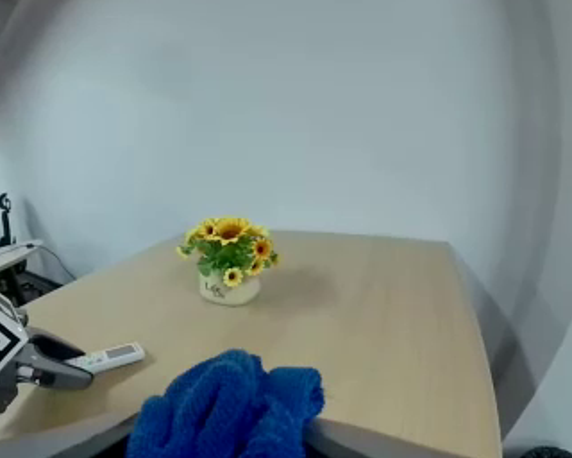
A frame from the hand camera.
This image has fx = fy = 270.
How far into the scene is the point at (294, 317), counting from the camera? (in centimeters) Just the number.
44.5

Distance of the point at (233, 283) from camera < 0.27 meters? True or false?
false

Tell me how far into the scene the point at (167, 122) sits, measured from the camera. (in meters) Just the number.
1.062

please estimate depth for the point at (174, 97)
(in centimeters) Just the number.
101.5

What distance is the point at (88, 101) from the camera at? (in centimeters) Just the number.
119.1

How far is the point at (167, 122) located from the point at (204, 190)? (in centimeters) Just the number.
33.9

